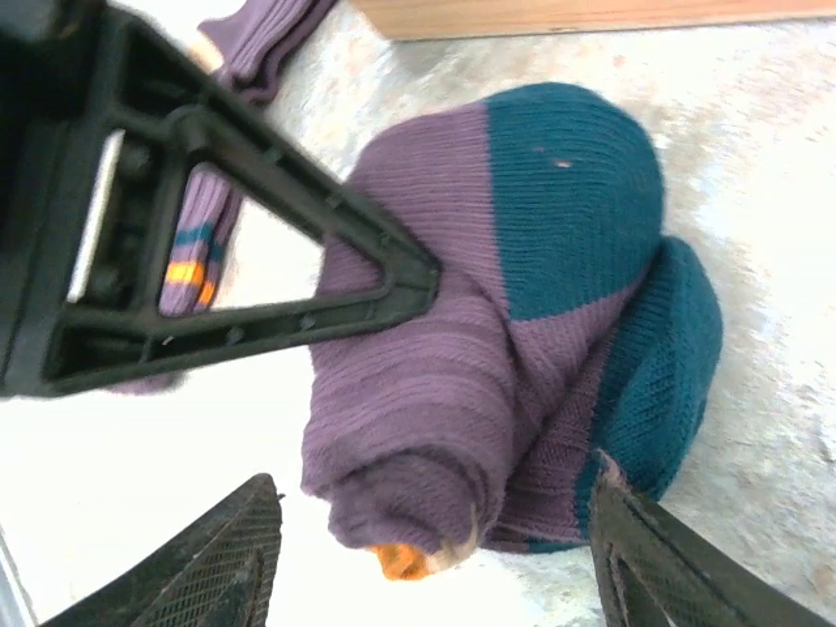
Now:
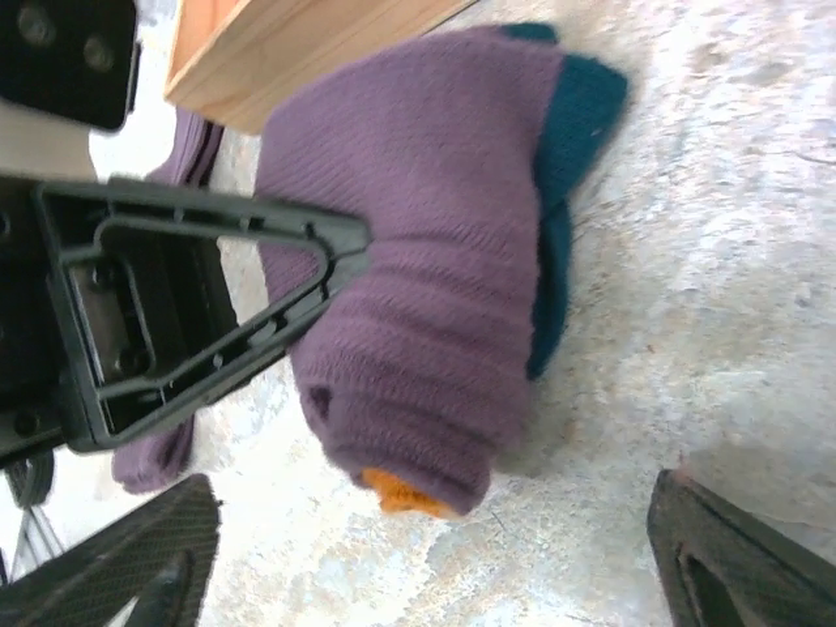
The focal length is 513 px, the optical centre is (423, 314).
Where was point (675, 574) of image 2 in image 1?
on the gripper
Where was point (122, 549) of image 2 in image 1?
on the gripper
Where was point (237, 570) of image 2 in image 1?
hidden
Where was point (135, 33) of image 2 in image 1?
out of view
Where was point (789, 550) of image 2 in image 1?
on the gripper
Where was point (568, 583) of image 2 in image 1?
out of view
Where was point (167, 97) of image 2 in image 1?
out of view
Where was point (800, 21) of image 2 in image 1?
out of view
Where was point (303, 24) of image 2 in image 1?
out of view
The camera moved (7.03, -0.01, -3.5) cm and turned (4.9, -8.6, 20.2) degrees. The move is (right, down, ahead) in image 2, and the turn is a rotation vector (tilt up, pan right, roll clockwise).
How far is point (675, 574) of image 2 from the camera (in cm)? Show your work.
Match in image 1: it moves with the camera, so can't triangulate
Depth ≈ 8.5 cm
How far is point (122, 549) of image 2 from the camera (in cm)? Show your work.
Match in image 1: it moves with the camera, so can't triangulate
Depth ≈ 6.8 cm
